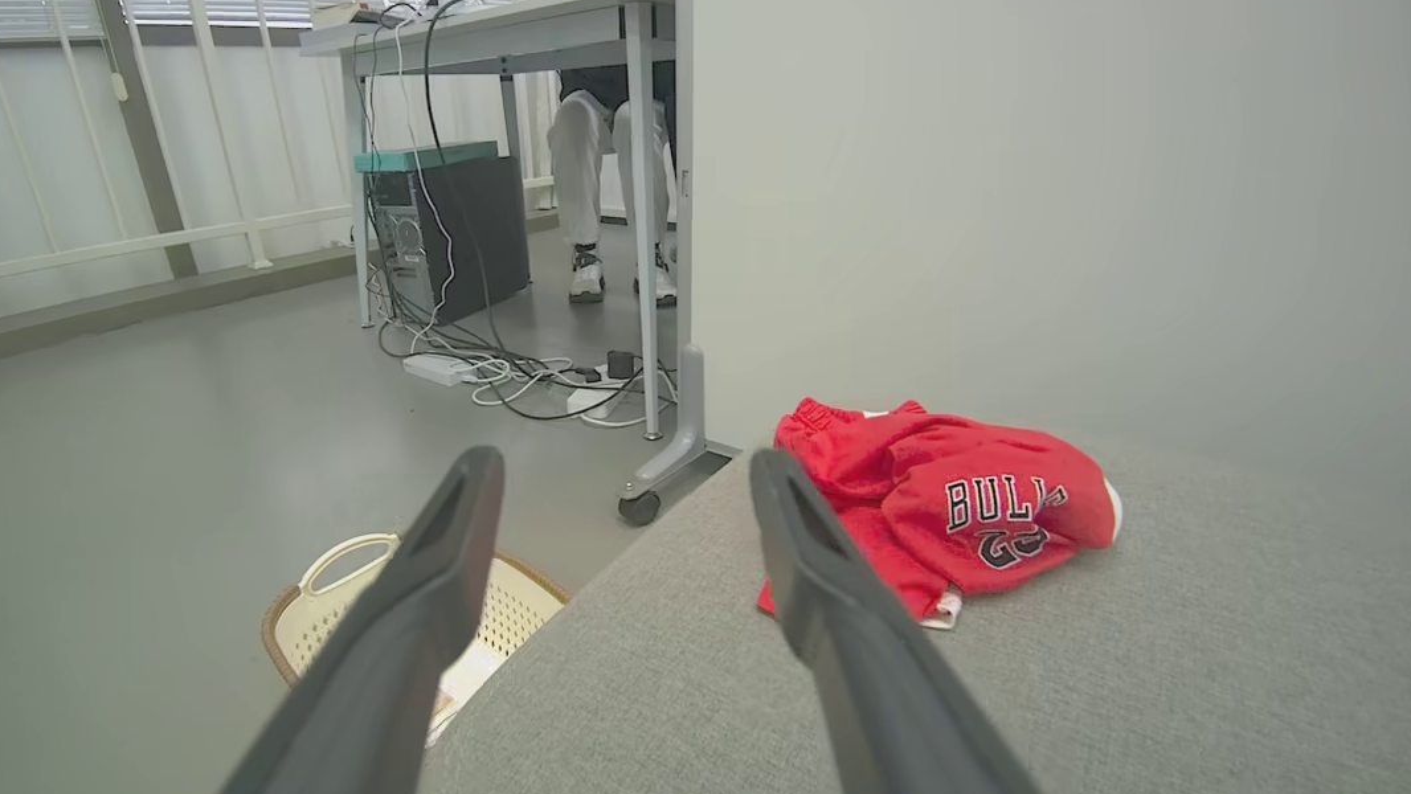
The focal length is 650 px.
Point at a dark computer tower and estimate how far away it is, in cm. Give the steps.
Position in the image: (473, 185)
Edges: (437, 157), (472, 312)
Apparent size = √((472 - 437)² + (312 - 157)²) = 159 px
Real size ≈ 45.2 cm
Distance = focal length · real size / apparent size = 650 · 45.2 / 159 = 184.8 cm
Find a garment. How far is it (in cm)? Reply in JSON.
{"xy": [973, 503], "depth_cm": 30.9}
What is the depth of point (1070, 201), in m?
0.673
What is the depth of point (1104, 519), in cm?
31.6
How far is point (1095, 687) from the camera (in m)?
0.264
